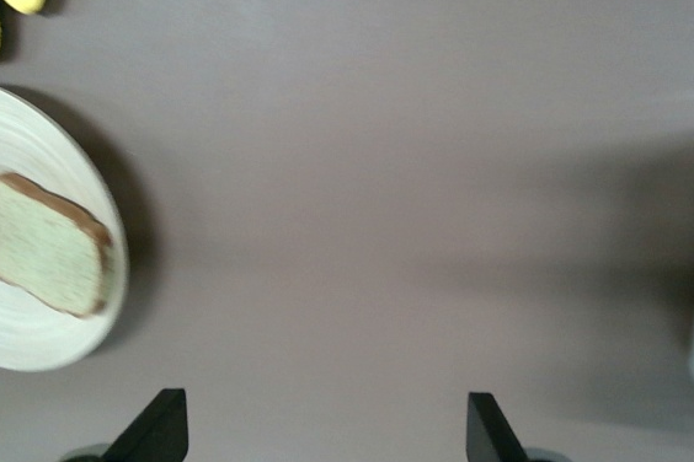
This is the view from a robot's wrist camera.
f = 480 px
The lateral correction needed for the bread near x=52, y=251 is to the left.
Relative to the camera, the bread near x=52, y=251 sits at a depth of 17.8 inches.
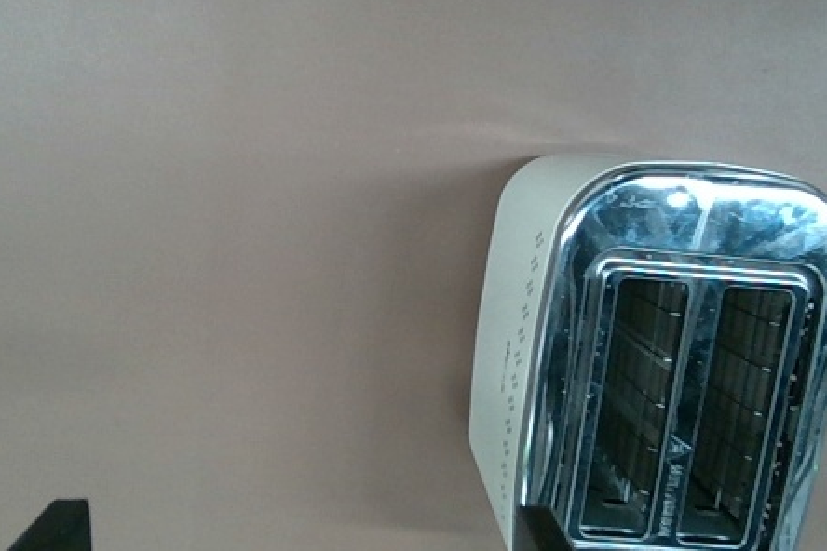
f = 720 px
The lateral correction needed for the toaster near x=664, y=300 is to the right.
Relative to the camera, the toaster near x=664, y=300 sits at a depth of 14.5 inches.
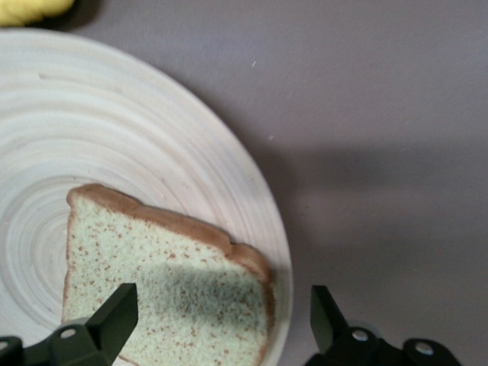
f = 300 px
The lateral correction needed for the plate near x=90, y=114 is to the left.
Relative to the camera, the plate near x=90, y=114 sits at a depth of 6.9 inches.
